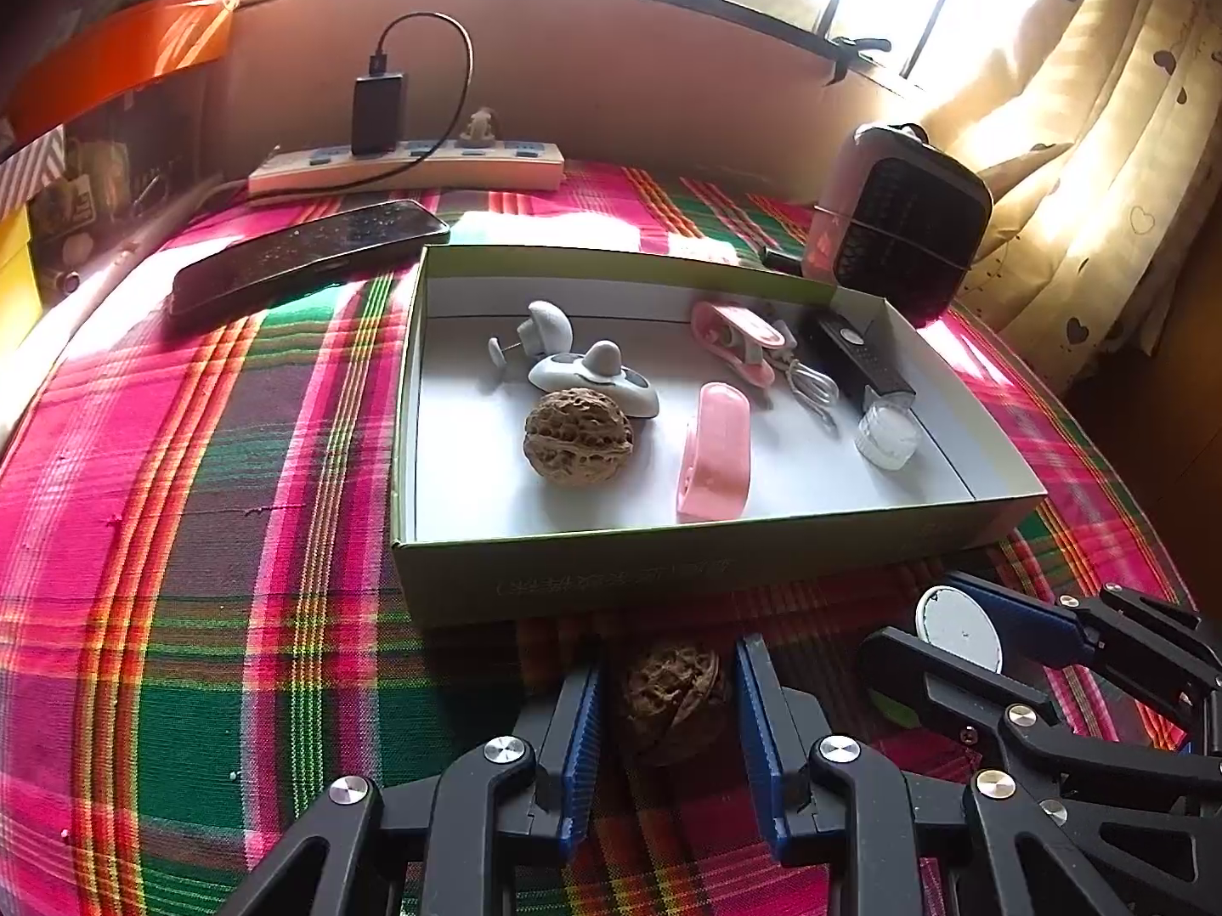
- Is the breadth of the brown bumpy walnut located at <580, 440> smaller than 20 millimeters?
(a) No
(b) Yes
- (a) No
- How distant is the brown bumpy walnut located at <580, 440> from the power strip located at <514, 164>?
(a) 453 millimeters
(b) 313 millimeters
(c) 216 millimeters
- (b) 313 millimeters
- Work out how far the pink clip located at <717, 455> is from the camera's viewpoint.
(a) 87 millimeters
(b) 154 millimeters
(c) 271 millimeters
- (b) 154 millimeters
